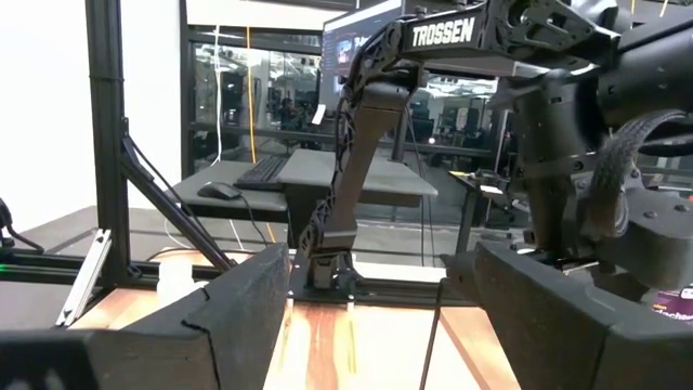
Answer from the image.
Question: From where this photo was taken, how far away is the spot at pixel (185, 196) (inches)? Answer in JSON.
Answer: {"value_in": 38.1}

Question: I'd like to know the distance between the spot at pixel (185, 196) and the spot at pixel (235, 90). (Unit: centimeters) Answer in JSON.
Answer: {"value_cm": 276.4}

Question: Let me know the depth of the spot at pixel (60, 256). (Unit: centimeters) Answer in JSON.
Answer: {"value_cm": 65.2}

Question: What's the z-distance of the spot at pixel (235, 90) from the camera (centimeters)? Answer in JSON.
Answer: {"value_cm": 343.8}

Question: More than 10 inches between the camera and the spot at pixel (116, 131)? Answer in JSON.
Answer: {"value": true}

